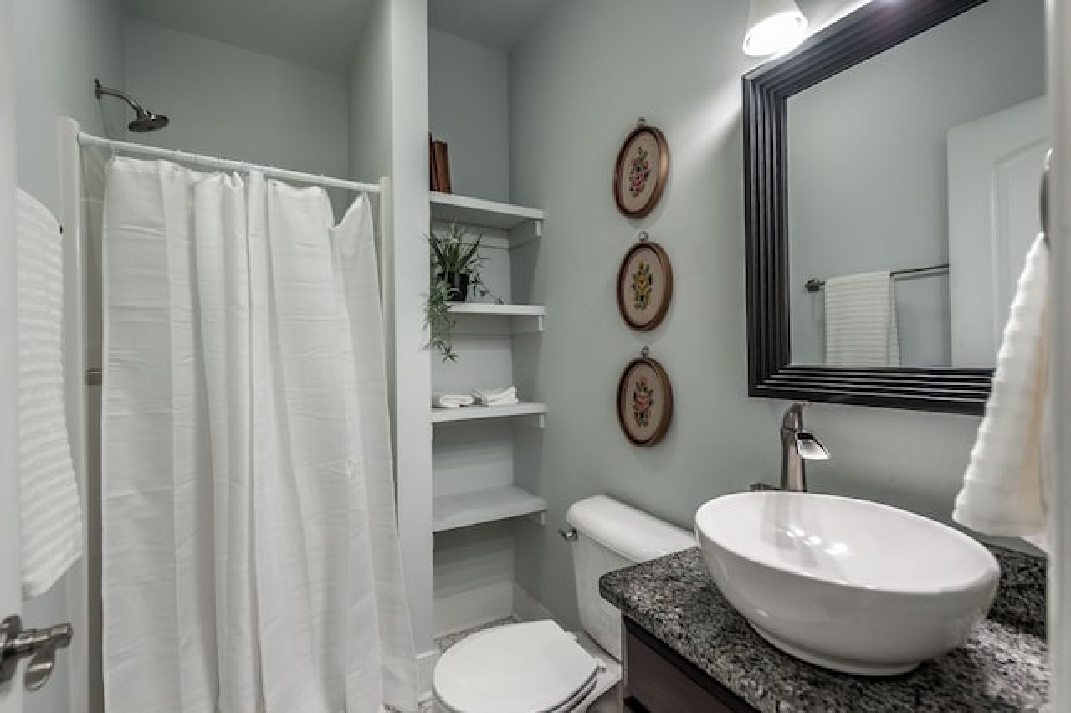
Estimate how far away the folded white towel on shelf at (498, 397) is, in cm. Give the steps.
Opposite edges: (474, 400), (517, 394)
Physical size ≈ 19.8 cm
Size in the image = √((517 - 474)² + (400 - 394)²) = 43 px
Focal length ≈ 460 px
Distance from the camera = focal length · physical size / size in the image = 460 · 19.8 / 43 = 211.8 cm
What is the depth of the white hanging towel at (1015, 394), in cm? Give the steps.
Opposite edges: (1038, 233), (1031, 544)
Physical size ≈ 34.0 cm
Size in the image = √((1038 - 1031)² + (544 - 233)²) = 311 px
Distance from the camera = focal length · physical size / size in the image = 460 · 34.0 / 311 = 50.3 cm
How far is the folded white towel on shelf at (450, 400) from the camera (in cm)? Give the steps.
Opposite edges: (432, 401), (474, 401)
Physical size ≈ 18.4 cm
Size in the image = 474 - 432 = 42 px
Distance from the camera = focal length · physical size / size in the image = 460 · 18.4 / 42 = 201.5 cm
